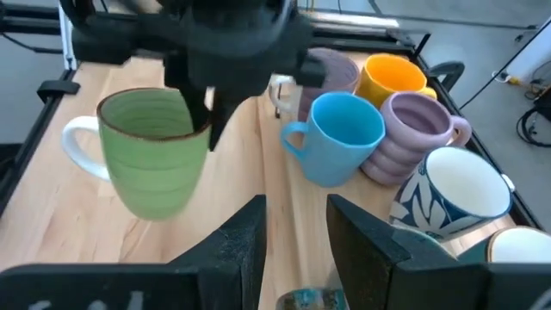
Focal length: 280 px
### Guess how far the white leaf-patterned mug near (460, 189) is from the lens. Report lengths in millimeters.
269 millimeters

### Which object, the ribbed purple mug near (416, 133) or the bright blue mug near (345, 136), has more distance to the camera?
the bright blue mug

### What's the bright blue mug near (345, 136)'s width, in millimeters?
117 millimeters

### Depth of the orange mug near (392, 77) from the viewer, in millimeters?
413 millimeters

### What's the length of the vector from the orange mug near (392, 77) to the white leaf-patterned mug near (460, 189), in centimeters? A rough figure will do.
21 centimeters

